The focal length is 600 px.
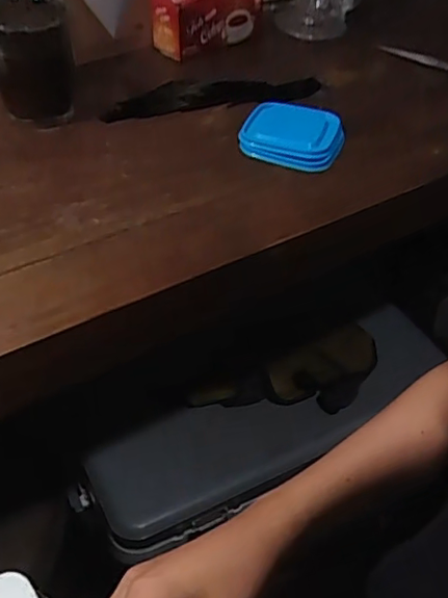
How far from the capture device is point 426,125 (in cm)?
67.5

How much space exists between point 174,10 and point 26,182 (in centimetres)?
29.4

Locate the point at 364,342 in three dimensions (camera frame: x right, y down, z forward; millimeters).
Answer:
(183, 58, 767)

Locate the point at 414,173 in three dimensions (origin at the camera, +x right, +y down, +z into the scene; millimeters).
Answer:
(191, -125, 601)

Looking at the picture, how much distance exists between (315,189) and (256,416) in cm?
28.6

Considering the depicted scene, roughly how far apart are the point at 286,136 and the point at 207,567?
438 mm

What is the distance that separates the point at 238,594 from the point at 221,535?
0.040m

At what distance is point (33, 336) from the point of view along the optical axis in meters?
0.435

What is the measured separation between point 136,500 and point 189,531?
2.72 inches

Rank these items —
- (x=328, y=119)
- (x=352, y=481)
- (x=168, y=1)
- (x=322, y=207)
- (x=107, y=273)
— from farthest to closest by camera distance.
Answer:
(x=168, y=1)
(x=328, y=119)
(x=322, y=207)
(x=107, y=273)
(x=352, y=481)

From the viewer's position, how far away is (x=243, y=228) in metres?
0.536

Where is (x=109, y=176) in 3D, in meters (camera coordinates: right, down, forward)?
(-0.107, -0.114, 0.586)

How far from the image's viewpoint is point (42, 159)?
1.961ft

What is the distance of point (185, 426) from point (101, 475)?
0.363 ft

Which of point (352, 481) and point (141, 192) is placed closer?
point (352, 481)

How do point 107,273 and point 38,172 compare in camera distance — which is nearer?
point 107,273

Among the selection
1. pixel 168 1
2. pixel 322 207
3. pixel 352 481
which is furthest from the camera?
pixel 168 1

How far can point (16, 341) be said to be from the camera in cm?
43.2

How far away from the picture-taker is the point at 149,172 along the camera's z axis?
59.6 centimetres

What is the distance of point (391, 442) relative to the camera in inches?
15.93

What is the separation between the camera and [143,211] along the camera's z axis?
1.785 feet

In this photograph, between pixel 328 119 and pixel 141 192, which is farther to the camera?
pixel 328 119

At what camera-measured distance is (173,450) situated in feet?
2.229
